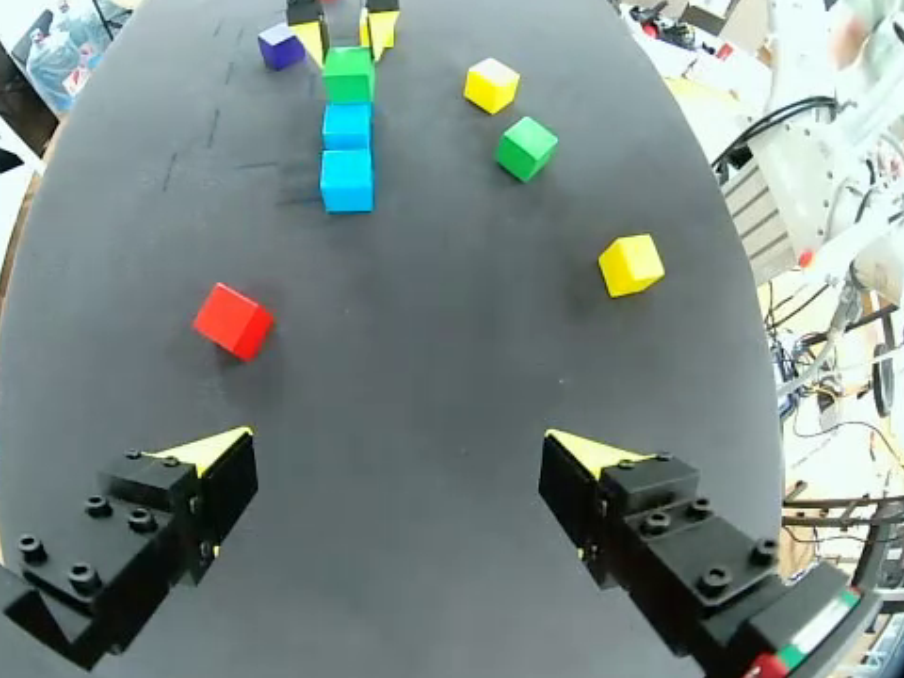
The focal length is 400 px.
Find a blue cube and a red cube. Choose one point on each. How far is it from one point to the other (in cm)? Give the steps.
Blue cube: pixel (347, 170), depth ≈ 23.5 cm
Red cube: pixel (234, 321), depth ≈ 20.2 cm
Offset in the image plane ≈ 10.7 cm
Depth offset = 23.5 - 20.2 = 3.3 cm
Distance = √(offset in the image plane² + depth offset²) = √(10.7² + 3.3²) = 11.2 cm
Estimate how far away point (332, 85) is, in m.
0.234
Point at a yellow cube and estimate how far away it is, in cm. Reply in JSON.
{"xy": [631, 264], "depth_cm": 21.5}
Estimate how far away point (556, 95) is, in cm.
30.6
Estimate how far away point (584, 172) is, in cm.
27.6
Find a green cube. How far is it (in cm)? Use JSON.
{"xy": [526, 145], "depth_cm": 24.5}
